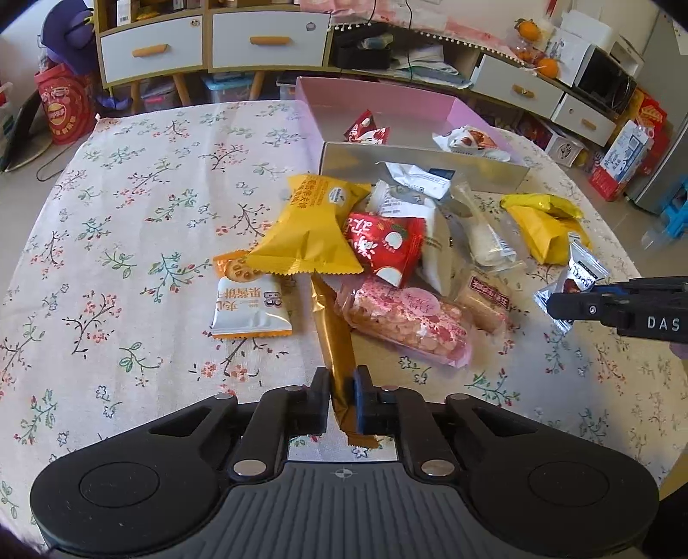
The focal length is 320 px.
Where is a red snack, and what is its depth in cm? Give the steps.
Location: (385, 245)
Endpoints: (352, 248), (419, 253)
Size in pixels = √((419 - 352)² + (253 - 248)²) = 67 px
Actual size ≈ 4.3 cm
Distance = focal length · actual size / size in pixels = 320 · 4.3 / 67 = 20.5 cm
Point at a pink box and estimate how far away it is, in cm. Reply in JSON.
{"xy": [330, 103], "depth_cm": 38.7}
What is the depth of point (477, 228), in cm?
25.4
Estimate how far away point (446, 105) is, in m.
0.422
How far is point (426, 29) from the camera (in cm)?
76.8
